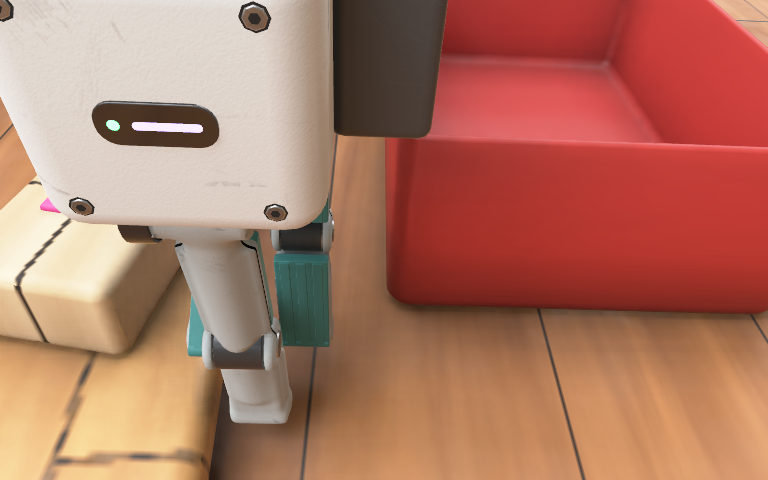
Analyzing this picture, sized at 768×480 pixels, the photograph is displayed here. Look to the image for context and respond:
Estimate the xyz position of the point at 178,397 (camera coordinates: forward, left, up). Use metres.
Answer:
(0.201, 0.070, -0.054)

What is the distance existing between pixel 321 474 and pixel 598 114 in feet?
1.005

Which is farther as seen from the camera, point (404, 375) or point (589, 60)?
point (589, 60)

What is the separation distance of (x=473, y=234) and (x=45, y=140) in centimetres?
16.9

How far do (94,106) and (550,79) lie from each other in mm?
398

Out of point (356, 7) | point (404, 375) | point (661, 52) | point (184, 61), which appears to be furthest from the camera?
point (661, 52)

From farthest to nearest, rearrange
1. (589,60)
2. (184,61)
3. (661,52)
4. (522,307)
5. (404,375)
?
(589,60), (661,52), (522,307), (404,375), (184,61)

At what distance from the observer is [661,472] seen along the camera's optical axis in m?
0.213

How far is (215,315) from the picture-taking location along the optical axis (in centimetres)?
14.4

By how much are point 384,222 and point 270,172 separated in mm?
213

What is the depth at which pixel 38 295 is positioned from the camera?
0.634ft

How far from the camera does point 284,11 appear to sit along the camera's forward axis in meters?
0.080

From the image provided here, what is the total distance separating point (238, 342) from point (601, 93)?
35.8 centimetres

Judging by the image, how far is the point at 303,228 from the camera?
19.2 centimetres

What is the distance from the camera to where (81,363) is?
0.210 meters

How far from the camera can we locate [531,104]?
0.406 meters

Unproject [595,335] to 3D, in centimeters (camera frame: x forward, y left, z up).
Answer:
(25.9, -9.3, -4.2)

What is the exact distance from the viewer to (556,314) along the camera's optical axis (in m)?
0.268

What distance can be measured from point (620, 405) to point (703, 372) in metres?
0.044

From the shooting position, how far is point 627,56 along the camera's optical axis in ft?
1.399

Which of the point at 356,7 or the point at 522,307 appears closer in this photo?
the point at 356,7

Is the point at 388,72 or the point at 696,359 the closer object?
the point at 388,72

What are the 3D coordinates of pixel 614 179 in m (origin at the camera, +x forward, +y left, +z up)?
(0.218, -0.085, 0.022)
